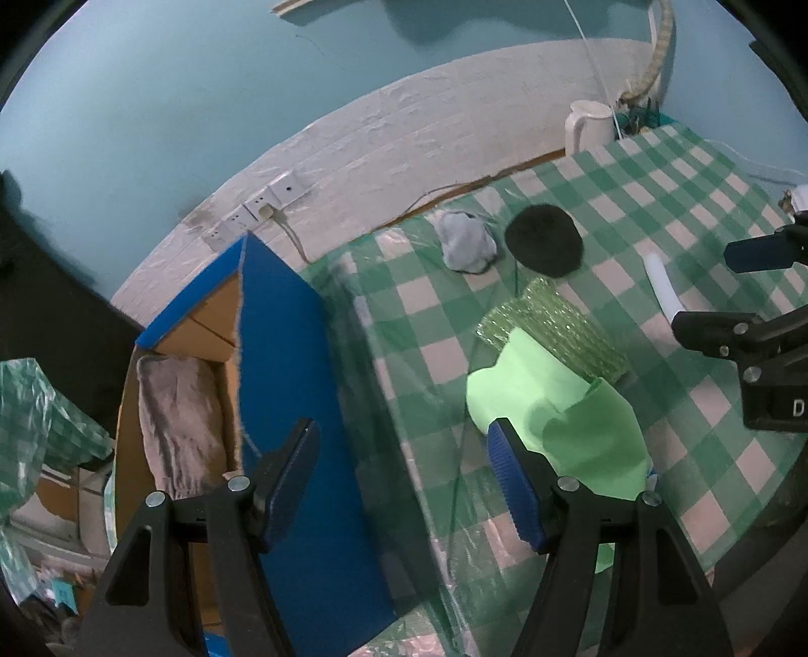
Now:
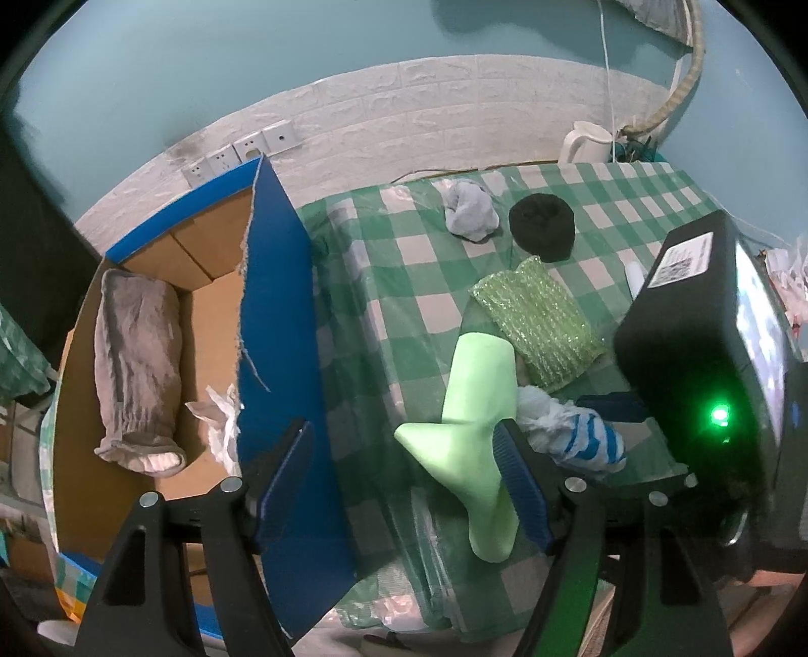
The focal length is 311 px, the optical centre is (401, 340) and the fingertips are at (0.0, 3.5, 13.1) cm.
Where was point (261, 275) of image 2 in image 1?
[258, 358]
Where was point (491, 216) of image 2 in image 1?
[486, 242]
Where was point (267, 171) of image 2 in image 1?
[254, 247]
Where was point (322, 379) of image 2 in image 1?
[347, 436]
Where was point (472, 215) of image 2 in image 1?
[464, 247]
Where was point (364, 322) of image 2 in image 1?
[373, 381]
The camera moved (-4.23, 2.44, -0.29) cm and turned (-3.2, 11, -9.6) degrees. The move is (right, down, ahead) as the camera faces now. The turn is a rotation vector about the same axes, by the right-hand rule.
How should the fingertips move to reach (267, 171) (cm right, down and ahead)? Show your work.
Same point in image 1: (254, 247)
Lens distortion: too large to triangulate
Depth by eye ≈ 19.3 cm
Right of the camera ≈ -10.1 cm
Down from the camera ≈ -12.8 cm
Offset = (right, down, depth) - fingertips = (-10.1, -12.8, 19.3) - (0.0, 3.5, 13.1) = (-10.1, -16.3, 6.2) cm
If I closed now, would that point be between the fingertips? no
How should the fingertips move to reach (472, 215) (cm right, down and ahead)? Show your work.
Same point in image 1: (464, 247)
Lens distortion: small
Without the rotation = (464, 247) rotated by (3.2, -11, 9.6) degrees = (420, 237)
Disparity in x = 420 - 472 = -52 px
Pixels from centre = 420 - 401 = 19 px
Depth = (focal length * move right - pixels from centre * move ahead) / disparity = (311 * (-4.23) - 19 * (-0.29)) / (-52) = (-1315.53 - (-5.51)) / (-52) = -1310.02 / (-52) = 25.2 cm
Right of the camera ≈ 6.2 cm
Down from the camera ≈ -11.0 cm
Offset = (right, down, depth) - fingertips = (6.2, -11.0, 25.2) - (0.0, 3.5, 13.1) = (6.2, -14.5, 12.1) cm
If I closed now, would that point be between the fingertips? no
